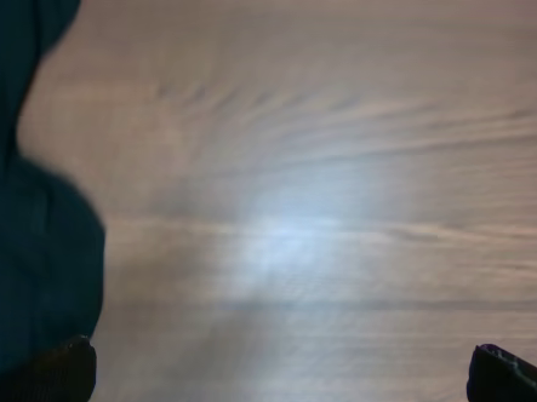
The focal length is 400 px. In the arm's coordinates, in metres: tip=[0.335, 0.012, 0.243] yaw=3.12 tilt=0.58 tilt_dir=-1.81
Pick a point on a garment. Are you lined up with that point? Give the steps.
Garment: pixel (0, 234)
Going straight down, the gripper lands at: (241, 288)
Error right in the picture ≈ -0.198 m
Error up in the picture ≈ 0.043 m
Picture right, in the arm's axes = (cos(yaw), sin(yaw)) = (cos(3.12), sin(3.12)) = (-1.000, 0.022)
Picture up, in the arm's axes = (-sin(yaw), cos(yaw)) = (-0.022, -1.000)
Move = error right * picture right + error up * picture up = -0.198 * (-1.000, 0.022) + 0.043 * (-0.022, -1.000) = (0.197, -0.047) m
Target = tip + move = (0.335, 0.012) + (0.197, -0.047) = (0.532, -0.035) m
Distance to move = sqrt(0.197^2 + (-0.047)^2) = 0.203 m
Lined up (within 0.02 m)? 0.203 >= 0.02, so no
